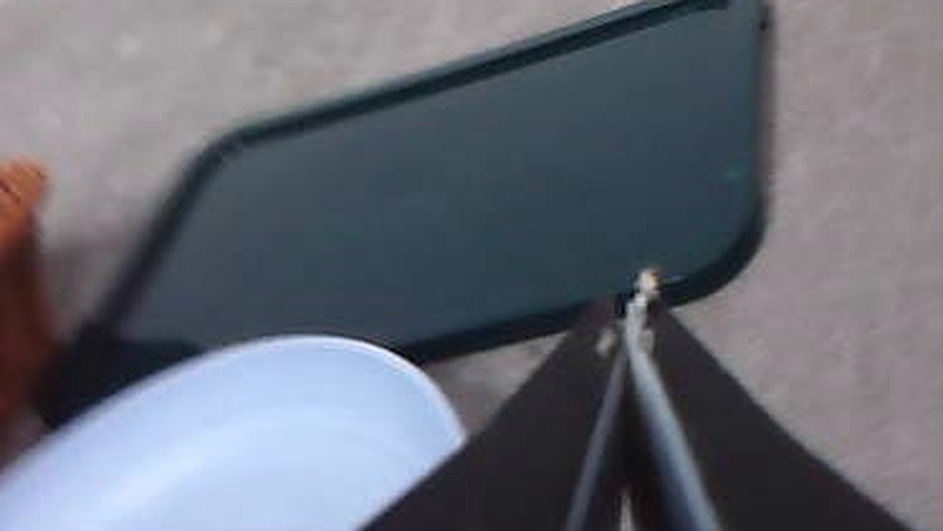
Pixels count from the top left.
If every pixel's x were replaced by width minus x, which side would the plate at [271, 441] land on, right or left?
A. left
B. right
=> B
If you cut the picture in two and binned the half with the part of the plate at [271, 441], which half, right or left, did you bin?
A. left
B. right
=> A
